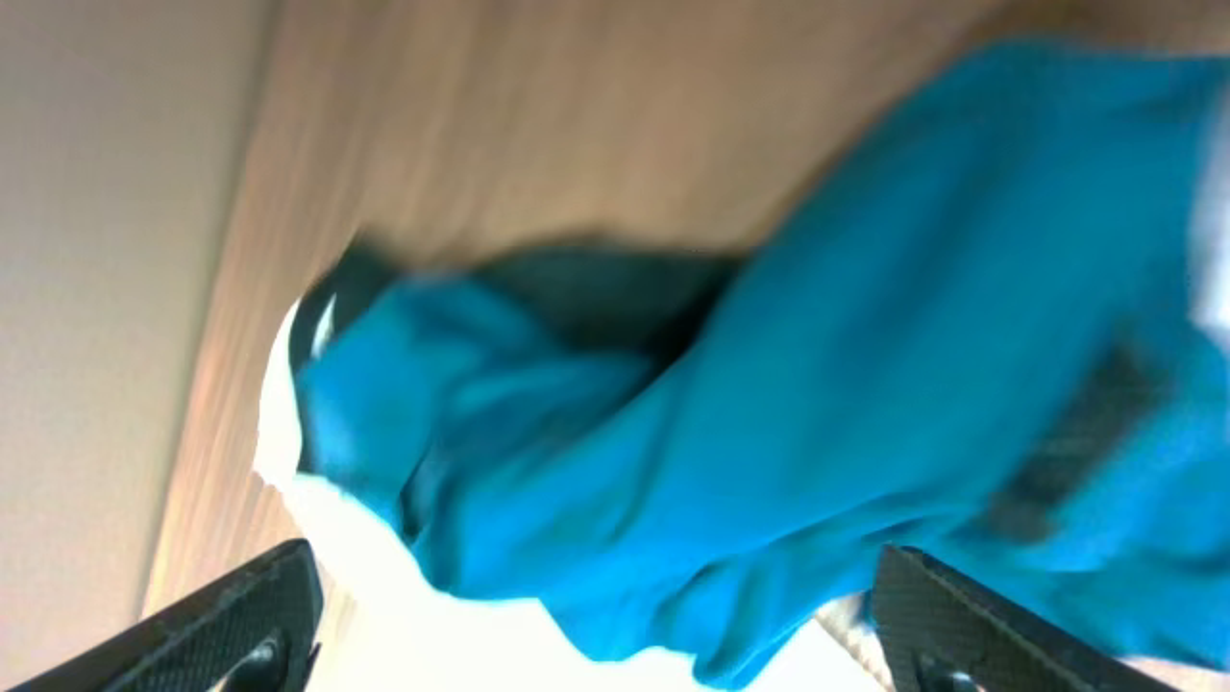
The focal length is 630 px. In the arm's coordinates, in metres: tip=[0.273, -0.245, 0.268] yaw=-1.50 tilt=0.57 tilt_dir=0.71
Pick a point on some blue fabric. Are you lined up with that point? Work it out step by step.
Blue fabric: pixel (681, 500)
Spot straight below the gripper: (779, 425)
Offset right in the image ≈ -0.050 m
Offset up in the image ≈ -0.042 m
Image right, in the arm's axes = (cos(yaw), sin(yaw)) = (cos(-1.50), sin(-1.50)) = (0.071, -0.997)
Image up, in the arm's axes = (-sin(yaw), cos(yaw)) = (0.997, 0.071)
Move = offset right · image right + offset up · image up = -0.050 · (0.071, -0.997) + (-0.042) · (0.997, 0.071) = (-0.045, 0.047) m
Target = tip + move = (0.273, -0.245) + (-0.045, 0.047) = (0.228, -0.198) m
Distance to move = √((-0.045)² + 0.047²) = 0.065 m
Lined up (within 0.02 m)? 0.065 ≥ 0.02, so no
